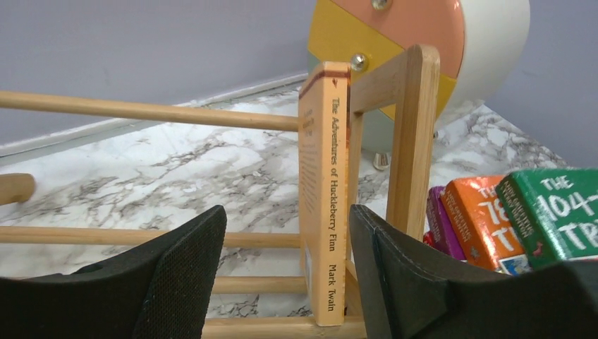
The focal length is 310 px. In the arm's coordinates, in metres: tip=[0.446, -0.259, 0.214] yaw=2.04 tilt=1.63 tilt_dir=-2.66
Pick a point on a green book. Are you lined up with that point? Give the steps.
Green book: at (546, 195)
Spot straight below the gripper: (258, 330)
Gap right in the picture ≈ 0.164 m
Gap up in the picture ≈ 0.030 m
Picture right, in the arm's axes = (cos(yaw), sin(yaw)) = (cos(2.04), sin(2.04)) = (-0.452, 0.892)
Picture up, in the arm's axes = (-sin(yaw), cos(yaw)) = (-0.892, -0.452)
Move = gap right × picture right + gap up × picture up = 0.164 × (-0.452, 0.892) + 0.030 × (-0.892, -0.452) = (-0.101, 0.133) m
New position = tip + move = (0.446, -0.259) + (-0.101, 0.133) = (0.345, -0.126) m
Length of the move = √((-0.101)² + 0.133²) = 0.167 m
Lined up (within 0.02 m)? 0.167 ≥ 0.02, so no
